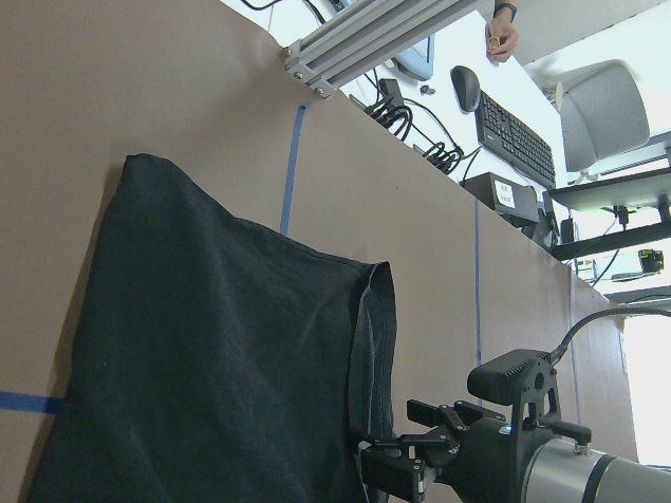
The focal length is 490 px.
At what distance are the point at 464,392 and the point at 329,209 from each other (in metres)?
0.34

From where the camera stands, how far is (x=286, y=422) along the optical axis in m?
0.45

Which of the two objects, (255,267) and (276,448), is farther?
(255,267)

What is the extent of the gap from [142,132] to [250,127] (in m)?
0.12

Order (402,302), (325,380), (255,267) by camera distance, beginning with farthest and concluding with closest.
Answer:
(402,302) → (325,380) → (255,267)

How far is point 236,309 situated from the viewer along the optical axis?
43.8cm

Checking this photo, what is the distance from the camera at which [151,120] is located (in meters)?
0.42

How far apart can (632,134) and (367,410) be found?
93.65 inches

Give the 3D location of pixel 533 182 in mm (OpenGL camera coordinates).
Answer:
(546, 191, -1358)

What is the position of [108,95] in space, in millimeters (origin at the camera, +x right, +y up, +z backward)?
(-181, 124, -392)

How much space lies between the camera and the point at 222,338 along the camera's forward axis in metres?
0.41

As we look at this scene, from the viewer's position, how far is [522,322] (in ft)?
2.90

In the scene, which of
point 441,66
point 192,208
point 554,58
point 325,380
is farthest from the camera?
point 554,58

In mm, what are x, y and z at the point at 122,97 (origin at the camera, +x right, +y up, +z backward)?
(-174, 125, -400)

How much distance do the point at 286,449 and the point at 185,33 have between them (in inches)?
15.52

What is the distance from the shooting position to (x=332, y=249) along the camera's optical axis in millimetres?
553

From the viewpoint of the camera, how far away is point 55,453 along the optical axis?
0.31 m

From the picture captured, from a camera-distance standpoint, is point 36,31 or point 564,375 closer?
point 36,31

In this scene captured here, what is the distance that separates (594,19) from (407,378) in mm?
1976

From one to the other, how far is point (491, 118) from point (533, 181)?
26.6 cm

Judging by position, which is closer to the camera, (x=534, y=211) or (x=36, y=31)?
(x=36, y=31)

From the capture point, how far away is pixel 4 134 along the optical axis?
12.99 inches

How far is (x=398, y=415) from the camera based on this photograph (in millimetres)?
583
